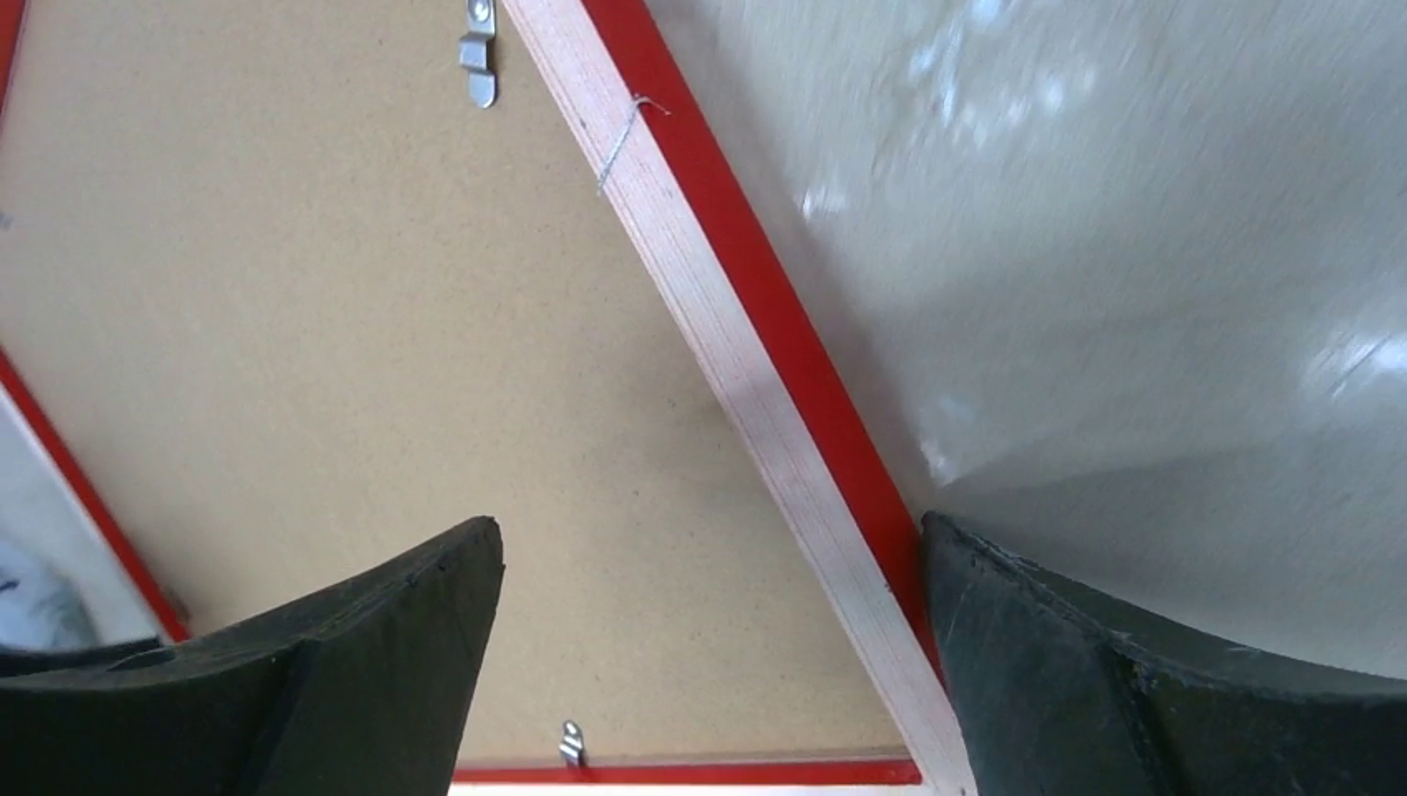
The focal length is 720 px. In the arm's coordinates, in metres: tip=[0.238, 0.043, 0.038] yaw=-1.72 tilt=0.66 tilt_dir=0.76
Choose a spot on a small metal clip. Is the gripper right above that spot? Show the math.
Small metal clip: at (477, 40)
Spot straight below the gripper: (754, 492)
Error right in the image: about -0.071 m
Error up in the image: about 0.094 m
Image right, in the arm's axes = (cos(yaw), sin(yaw)) = (cos(-1.72), sin(-1.72)) = (-0.149, -0.989)
Image up, in the arm's axes = (-sin(yaw), cos(yaw)) = (0.989, -0.149)
Move = error right * image right + error up * image up = -0.071 * (-0.149, -0.989) + 0.094 * (0.989, -0.149) = (0.104, 0.056) m
Target = tip + move = (0.238, 0.043) + (0.104, 0.056) = (0.342, 0.099) m
Length of the move = sqrt(0.104^2 + 0.056^2) = 0.118 m
Lined up (within 0.02 m)? 0.118 >= 0.02, so no
